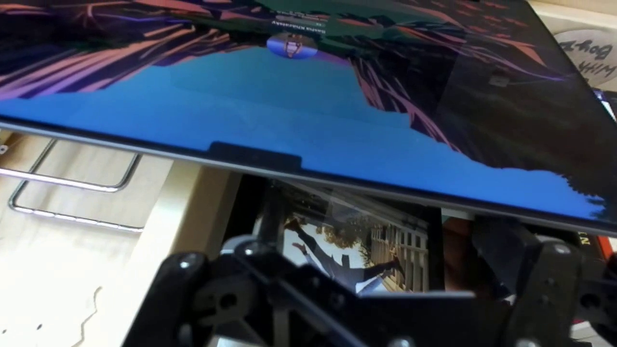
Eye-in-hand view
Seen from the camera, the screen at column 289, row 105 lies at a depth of 0.160m.
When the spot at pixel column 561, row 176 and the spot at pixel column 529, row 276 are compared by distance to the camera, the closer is the spot at pixel column 529, row 276.
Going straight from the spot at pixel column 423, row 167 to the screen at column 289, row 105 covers 0.064m.
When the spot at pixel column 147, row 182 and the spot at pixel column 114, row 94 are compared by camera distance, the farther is the spot at pixel column 147, row 182.
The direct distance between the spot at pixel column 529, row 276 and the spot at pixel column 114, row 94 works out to 0.165m.
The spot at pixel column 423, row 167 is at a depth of 0.143m.
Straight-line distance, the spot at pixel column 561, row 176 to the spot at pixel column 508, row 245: 0.044m.
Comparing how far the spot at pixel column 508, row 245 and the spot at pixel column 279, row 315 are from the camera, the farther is the spot at pixel column 508, row 245.
